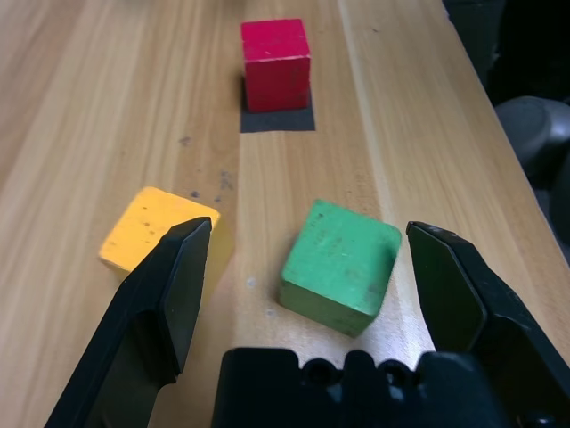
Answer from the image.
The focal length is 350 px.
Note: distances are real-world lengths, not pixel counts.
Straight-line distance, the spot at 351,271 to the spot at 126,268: 87 mm.
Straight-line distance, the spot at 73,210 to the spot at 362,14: 268 mm.
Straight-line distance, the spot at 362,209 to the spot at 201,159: 100 mm.
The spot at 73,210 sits 196 mm from the camera.
